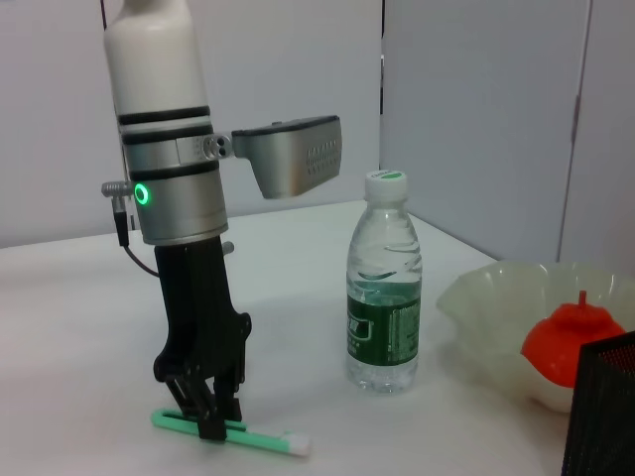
**Question:** I'd like the distance from the camera to the spot at column 193, row 260.
[A] 383 mm
[B] 241 mm
[C] 152 mm
[D] 607 mm
**Answer:** [A] 383 mm

**Question:** Tell me how far into the scene the art knife at column 233, row 434 sits, measured from the camera.
[A] 961 mm
[B] 200 mm
[C] 438 mm
**Answer:** [C] 438 mm

**Question:** What's farther from the viewpoint: the upright bottle at column 384, row 283 or the spot at column 20, row 342?
[A] the spot at column 20, row 342
[B] the upright bottle at column 384, row 283
**Answer:** [A] the spot at column 20, row 342

**Question:** Roughly how far is the art knife at column 233, row 434 from the upright bottle at column 384, row 283 in the actual scene?
[A] 317 mm
[B] 641 mm
[C] 1296 mm
[D] 157 mm
**Answer:** [D] 157 mm

**Question:** Hey, which is nearer the camera, the spot at column 405, row 358 or the spot at column 143, row 84?
[A] the spot at column 143, row 84
[B] the spot at column 405, row 358
**Answer:** [A] the spot at column 143, row 84

**Question:** Give me the depth of the spot at column 351, row 184.
[A] 1020 mm
[B] 1893 mm
**Answer:** [A] 1020 mm

